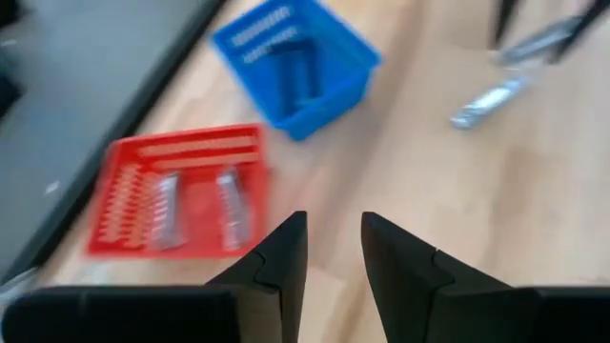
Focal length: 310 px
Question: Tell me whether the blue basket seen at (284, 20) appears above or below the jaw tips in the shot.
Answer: above

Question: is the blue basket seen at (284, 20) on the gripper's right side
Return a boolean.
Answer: false

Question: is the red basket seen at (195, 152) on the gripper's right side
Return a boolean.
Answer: false

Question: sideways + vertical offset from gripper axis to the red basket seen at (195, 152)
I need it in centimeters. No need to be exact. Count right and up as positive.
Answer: [-12, -3]

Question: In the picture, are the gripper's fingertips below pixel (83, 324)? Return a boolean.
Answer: false

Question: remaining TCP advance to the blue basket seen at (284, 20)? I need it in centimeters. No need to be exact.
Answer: 30

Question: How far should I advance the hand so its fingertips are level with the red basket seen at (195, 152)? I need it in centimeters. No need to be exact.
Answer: 20

